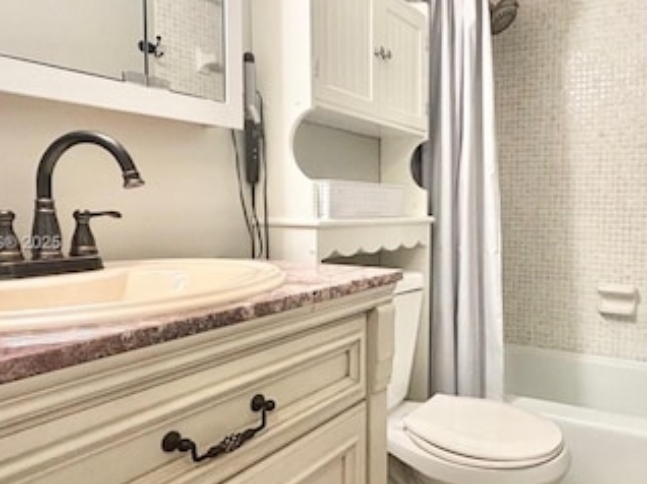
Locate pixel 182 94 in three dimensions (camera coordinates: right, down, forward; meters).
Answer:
(-0.27, -0.31, 1.20)

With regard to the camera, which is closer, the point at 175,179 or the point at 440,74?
the point at 175,179

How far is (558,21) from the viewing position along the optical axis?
7.21 feet

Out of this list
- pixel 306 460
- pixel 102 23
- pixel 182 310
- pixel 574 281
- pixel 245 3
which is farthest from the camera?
pixel 574 281

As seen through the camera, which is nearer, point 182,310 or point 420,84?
point 182,310

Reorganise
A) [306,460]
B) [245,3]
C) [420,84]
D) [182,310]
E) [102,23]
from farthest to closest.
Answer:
[420,84] > [245,3] > [102,23] > [306,460] > [182,310]

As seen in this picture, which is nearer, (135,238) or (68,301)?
(68,301)

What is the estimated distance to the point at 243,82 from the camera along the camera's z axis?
132 cm

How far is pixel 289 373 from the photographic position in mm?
826

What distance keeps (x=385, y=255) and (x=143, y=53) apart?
38.5 inches

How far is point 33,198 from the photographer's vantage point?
41.1 inches

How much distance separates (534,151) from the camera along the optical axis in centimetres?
232

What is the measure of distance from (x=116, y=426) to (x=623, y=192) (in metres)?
2.15

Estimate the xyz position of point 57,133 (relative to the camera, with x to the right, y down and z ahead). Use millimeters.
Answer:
(-437, -191, 1065)

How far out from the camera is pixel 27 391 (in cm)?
54

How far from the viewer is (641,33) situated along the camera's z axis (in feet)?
6.49

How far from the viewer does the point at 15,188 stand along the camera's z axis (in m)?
1.02

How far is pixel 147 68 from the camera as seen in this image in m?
1.17

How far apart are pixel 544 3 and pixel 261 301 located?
7.17 ft

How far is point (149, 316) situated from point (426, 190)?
1315mm

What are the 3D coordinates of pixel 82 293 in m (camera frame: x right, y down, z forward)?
(-0.36, 0.08, 0.96)

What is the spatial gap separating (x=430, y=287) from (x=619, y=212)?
1.00 m

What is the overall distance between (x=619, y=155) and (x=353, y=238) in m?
1.42
